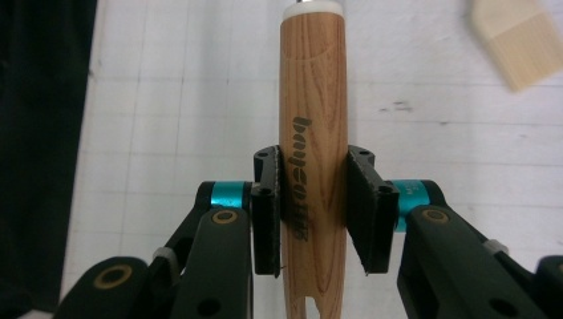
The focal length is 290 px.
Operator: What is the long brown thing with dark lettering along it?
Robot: It looks like the handle of a tool.
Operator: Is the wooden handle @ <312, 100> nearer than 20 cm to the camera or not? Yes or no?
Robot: Yes
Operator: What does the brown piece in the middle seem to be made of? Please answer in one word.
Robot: Wood
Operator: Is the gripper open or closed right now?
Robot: It is closed on the object between its jaws.
